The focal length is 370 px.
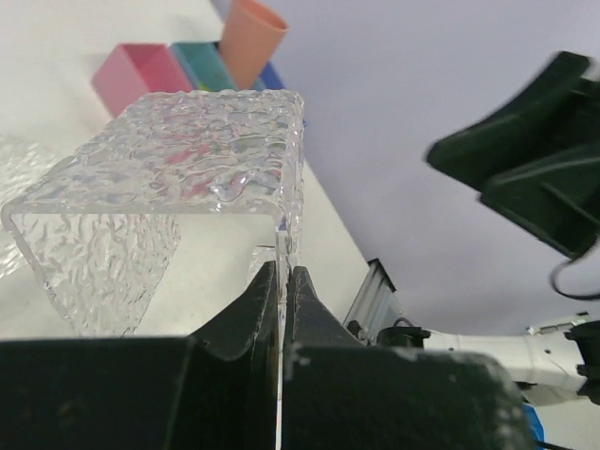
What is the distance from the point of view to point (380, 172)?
77.0 centimetres

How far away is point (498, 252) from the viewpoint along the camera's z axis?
73.8 centimetres

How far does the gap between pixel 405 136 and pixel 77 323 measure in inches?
26.70

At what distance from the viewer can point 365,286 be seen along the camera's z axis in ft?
2.57

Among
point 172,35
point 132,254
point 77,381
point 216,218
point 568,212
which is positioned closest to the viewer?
point 77,381

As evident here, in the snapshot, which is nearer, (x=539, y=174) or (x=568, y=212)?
(x=539, y=174)

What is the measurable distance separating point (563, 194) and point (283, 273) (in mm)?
169

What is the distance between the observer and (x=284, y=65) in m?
0.76

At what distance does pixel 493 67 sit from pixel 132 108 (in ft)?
2.07

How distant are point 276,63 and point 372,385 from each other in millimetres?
811

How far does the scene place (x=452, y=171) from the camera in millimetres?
229

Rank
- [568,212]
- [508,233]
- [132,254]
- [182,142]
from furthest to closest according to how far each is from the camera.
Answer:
[508,233], [568,212], [132,254], [182,142]

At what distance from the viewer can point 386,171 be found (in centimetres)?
76.3

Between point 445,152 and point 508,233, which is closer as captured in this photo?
point 445,152

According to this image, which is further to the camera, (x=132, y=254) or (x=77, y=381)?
(x=132, y=254)

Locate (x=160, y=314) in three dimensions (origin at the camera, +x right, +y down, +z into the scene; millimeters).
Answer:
(-153, 98, 406)

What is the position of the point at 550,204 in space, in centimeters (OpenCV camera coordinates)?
(13.7, -1.1, 20.3)

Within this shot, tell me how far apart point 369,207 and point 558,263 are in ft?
1.23

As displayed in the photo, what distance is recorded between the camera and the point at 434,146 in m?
0.22

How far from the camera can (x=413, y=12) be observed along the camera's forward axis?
2.069 feet

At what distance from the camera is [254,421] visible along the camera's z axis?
63mm

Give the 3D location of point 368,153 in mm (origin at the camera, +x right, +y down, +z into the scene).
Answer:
(139, -147, 763)

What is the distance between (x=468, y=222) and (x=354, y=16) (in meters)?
0.44
